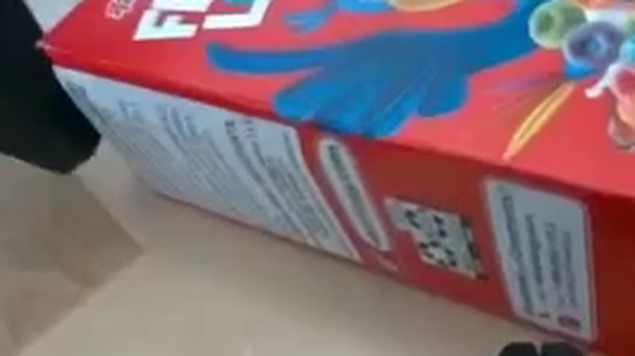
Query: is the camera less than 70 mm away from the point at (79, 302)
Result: no
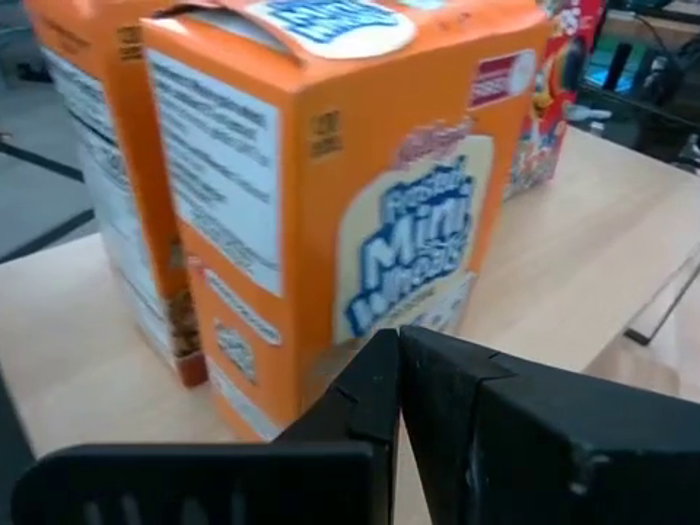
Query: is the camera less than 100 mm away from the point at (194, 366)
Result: no
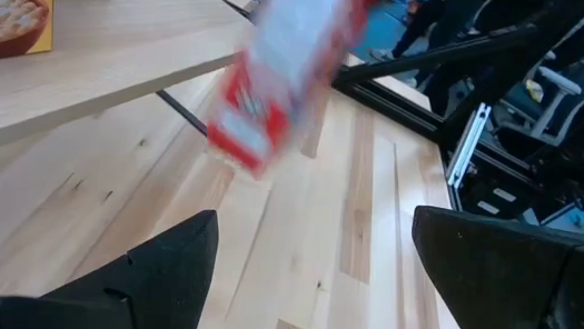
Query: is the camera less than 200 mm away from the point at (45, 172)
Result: no
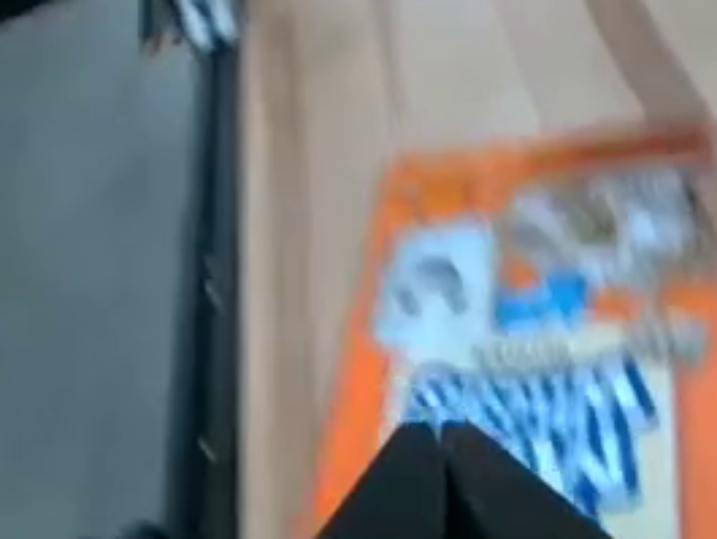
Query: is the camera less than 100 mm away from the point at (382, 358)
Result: no
